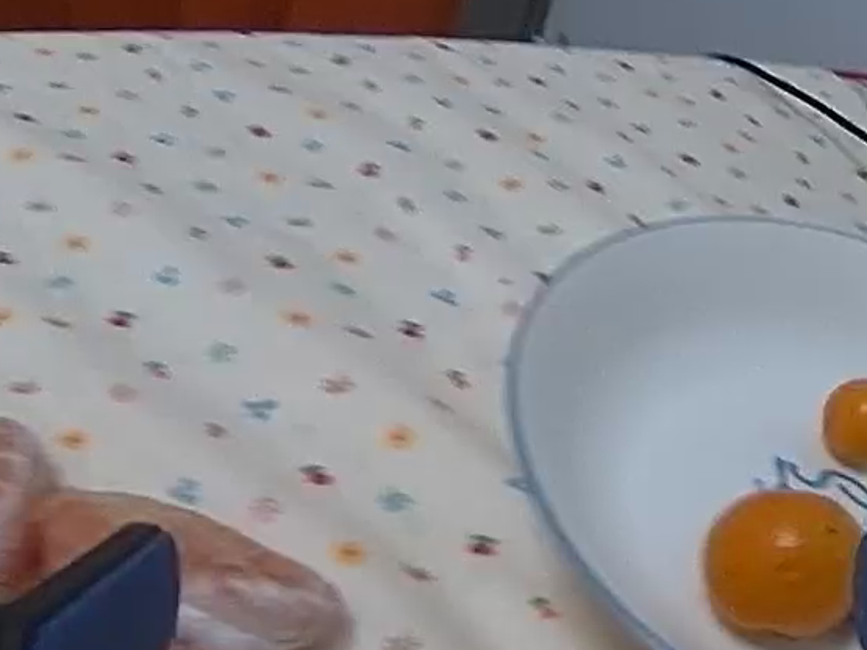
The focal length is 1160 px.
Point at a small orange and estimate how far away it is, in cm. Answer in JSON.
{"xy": [783, 547], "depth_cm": 25.6}
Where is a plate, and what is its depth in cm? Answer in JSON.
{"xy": [678, 357], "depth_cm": 34.6}
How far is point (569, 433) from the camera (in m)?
0.296
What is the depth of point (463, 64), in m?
0.514
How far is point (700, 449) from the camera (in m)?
0.328
